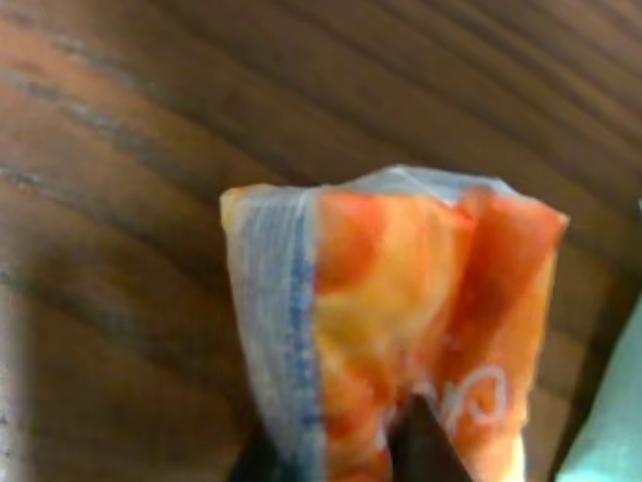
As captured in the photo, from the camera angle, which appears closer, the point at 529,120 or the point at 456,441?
the point at 456,441

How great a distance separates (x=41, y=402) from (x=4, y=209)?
0.099 feet

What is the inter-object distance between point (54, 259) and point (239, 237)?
3.1 cm

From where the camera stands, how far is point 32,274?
0.302 ft

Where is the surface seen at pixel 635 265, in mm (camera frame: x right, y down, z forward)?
(69, 5, 130)

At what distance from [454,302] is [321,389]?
0.94 inches

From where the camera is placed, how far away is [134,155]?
0.095 m

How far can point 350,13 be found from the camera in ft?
0.343

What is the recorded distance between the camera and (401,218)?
0.075 meters

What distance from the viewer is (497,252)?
0.281ft

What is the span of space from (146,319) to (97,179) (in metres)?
0.023

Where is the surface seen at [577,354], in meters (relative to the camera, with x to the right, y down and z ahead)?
(0.055, 0.024, 0.127)

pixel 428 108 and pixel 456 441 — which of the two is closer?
pixel 456 441

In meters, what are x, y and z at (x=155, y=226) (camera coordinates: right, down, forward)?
(-0.026, -0.002, 0.097)

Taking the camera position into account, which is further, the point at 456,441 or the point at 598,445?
the point at 598,445

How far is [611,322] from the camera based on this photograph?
0.424ft

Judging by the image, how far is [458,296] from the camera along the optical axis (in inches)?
3.38

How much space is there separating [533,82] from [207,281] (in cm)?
7.3

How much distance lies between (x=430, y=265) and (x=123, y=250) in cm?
4.9

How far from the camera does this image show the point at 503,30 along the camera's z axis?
114 millimetres

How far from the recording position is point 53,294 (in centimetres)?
9.3
